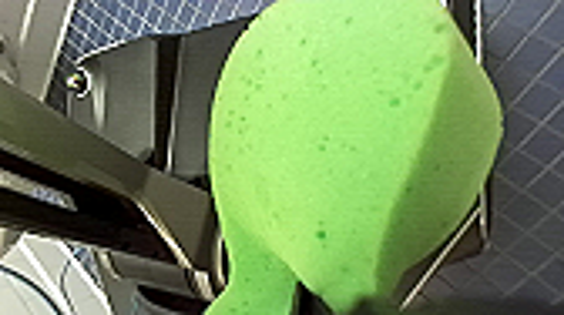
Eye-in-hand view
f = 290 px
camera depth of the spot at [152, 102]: 45.5 cm
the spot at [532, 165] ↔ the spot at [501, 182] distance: 5.0 cm
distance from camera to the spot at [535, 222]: 48.4 cm
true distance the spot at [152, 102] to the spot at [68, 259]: 95.2 cm
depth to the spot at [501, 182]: 49.6 cm
